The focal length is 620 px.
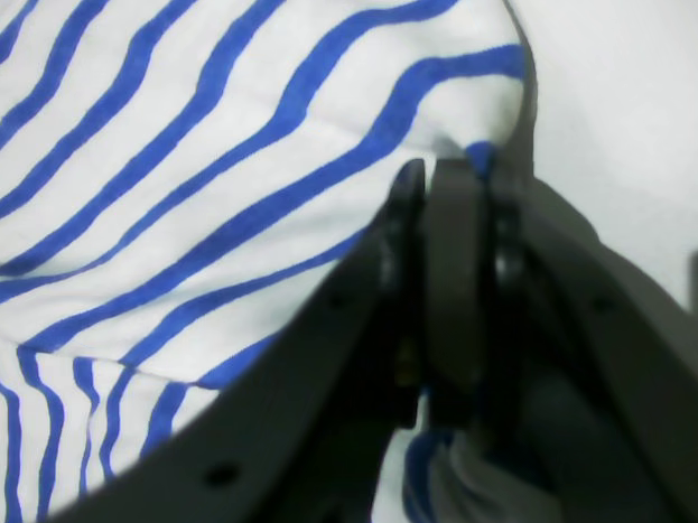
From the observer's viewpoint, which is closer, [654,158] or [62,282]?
[654,158]

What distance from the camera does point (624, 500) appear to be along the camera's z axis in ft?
0.202

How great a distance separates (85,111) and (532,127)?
0.130m

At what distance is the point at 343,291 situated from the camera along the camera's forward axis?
88mm

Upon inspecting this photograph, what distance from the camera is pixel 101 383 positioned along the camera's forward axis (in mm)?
170

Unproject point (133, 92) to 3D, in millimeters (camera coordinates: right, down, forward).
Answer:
(-55, -45, 176)

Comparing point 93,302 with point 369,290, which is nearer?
point 369,290

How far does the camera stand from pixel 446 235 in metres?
0.092

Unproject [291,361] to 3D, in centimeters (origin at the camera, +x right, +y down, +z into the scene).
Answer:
(-0.6, 1.2, 7.6)

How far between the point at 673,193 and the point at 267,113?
0.095 m

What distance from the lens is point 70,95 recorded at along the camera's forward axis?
0.621 feet

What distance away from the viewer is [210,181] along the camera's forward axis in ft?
0.536

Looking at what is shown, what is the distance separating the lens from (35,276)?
7.94 inches

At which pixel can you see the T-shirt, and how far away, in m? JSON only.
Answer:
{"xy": [174, 80], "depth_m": 0.167}

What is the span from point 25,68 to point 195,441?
0.171 meters

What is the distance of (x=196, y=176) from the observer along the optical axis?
0.546ft

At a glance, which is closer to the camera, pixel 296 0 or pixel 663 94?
pixel 663 94

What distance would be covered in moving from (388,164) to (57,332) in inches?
4.23
